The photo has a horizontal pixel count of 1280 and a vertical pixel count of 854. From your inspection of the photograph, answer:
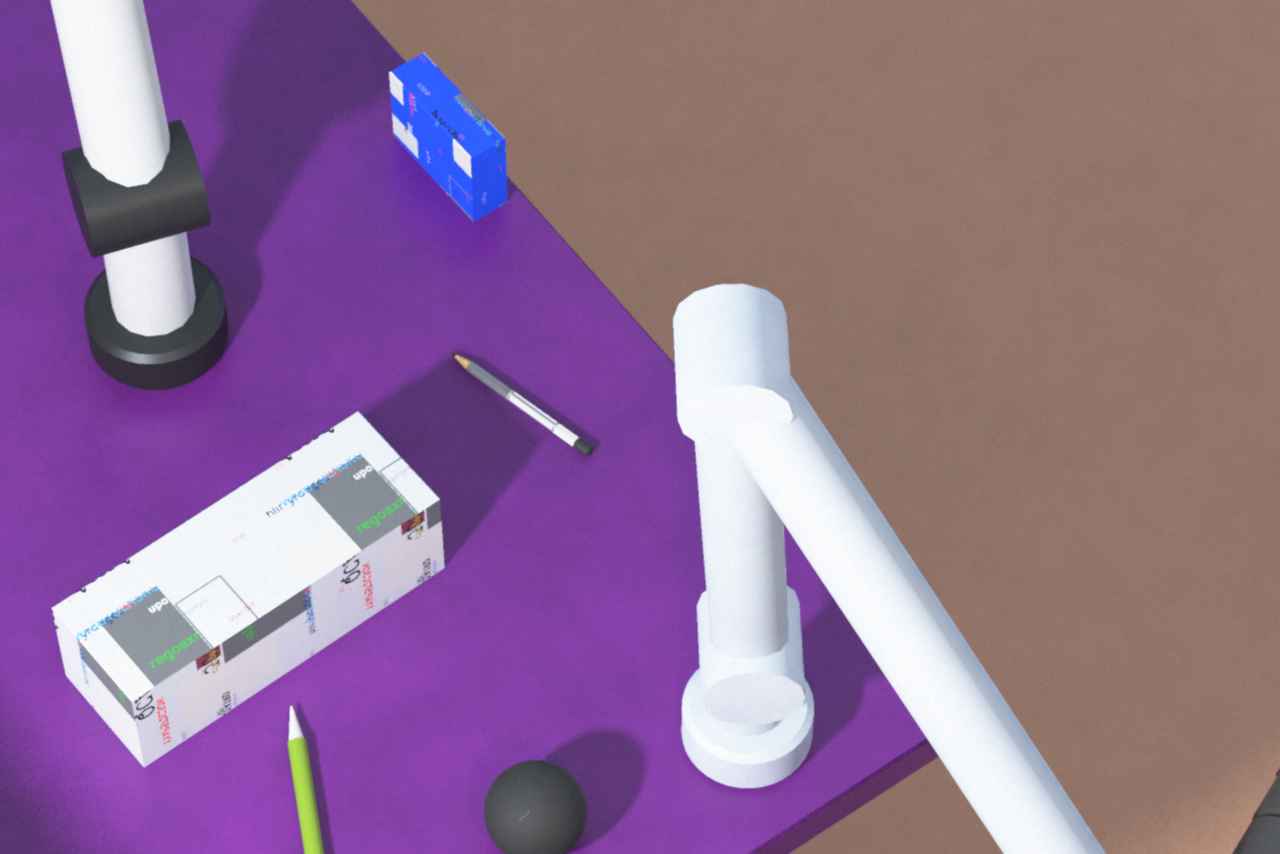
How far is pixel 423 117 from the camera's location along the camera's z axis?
8.407ft

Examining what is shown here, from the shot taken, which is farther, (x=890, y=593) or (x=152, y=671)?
(x=152, y=671)

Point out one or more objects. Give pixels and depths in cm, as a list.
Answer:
- box [449, 137]: 254.4 cm
- pencil [526, 406]: 250.1 cm

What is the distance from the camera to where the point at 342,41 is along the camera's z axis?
2.666 metres

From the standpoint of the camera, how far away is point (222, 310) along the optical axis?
2.509 meters

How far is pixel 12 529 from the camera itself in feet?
8.068

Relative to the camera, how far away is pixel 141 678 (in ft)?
7.601

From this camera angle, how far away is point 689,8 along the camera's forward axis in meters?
3.784

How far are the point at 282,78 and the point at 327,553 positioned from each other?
1.344ft

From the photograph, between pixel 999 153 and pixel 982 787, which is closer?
pixel 982 787

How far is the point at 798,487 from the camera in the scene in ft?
6.826

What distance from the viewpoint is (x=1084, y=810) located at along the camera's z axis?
332.4cm

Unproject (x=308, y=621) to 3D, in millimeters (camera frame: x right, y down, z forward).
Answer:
(-186, 109, 2380)

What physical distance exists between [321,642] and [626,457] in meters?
0.218

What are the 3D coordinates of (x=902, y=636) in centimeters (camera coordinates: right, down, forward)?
(13.0, 10.4, 210.2)

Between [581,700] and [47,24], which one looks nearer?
[581,700]

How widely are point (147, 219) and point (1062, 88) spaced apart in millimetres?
1501

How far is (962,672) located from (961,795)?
4.047ft
